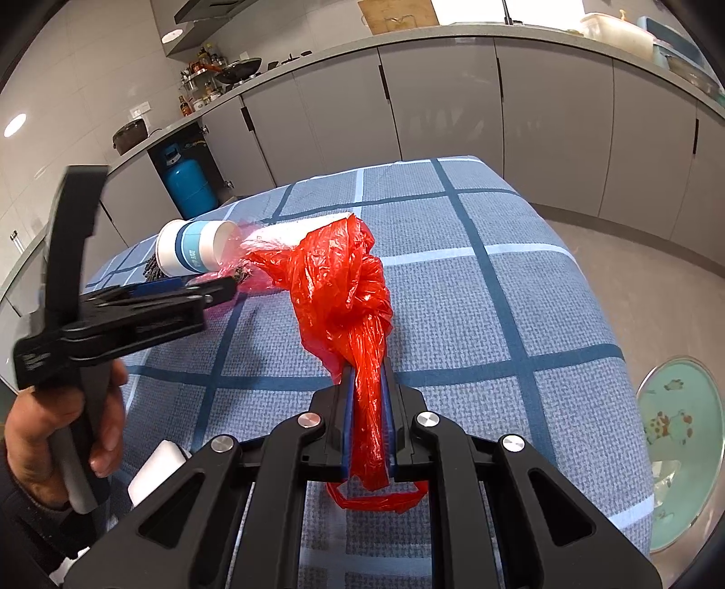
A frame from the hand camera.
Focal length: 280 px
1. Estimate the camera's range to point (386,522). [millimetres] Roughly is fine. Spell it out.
One hundred two millimetres
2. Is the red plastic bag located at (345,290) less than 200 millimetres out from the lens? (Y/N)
Y
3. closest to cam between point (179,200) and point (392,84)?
Point (392,84)
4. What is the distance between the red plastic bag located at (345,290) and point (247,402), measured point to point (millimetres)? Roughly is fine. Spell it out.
One hundred fourteen millimetres
